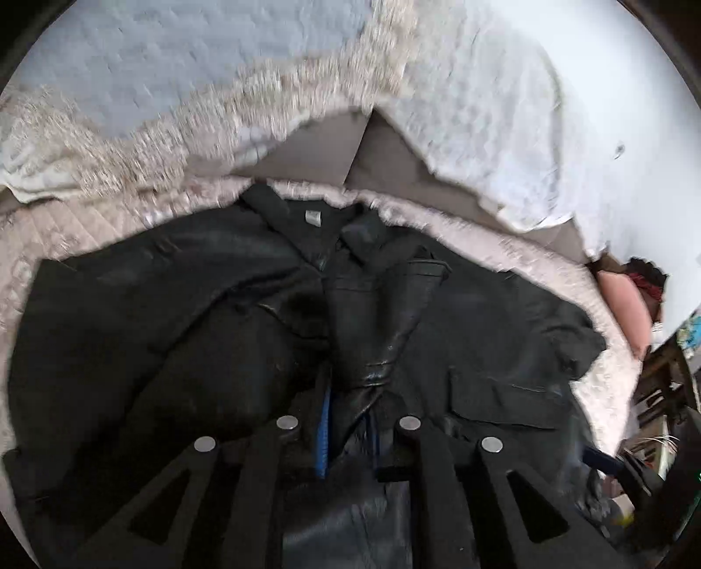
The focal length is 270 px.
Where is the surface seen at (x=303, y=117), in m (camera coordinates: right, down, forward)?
(-0.054, -0.228, 0.282)

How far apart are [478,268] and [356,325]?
33.1 centimetres

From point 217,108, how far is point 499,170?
0.48m

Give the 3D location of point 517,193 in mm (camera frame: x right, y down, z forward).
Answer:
(367, -226, 462)

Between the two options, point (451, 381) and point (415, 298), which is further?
point (451, 381)

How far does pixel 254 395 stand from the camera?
162mm

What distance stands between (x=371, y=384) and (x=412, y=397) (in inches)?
5.09

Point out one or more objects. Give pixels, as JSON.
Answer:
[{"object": "pink cushion", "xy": [627, 307]}]

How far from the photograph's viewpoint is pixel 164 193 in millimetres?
264

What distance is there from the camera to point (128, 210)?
0.23 m

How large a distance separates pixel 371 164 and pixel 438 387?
0.37m

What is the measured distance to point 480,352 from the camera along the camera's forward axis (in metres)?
0.28

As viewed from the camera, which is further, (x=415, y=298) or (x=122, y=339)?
(x=122, y=339)

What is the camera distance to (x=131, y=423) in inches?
4.46

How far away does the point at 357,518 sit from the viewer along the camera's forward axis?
12.9cm

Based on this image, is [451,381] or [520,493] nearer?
[520,493]

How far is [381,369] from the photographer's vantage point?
0.355 feet

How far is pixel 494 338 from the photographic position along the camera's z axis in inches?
11.91
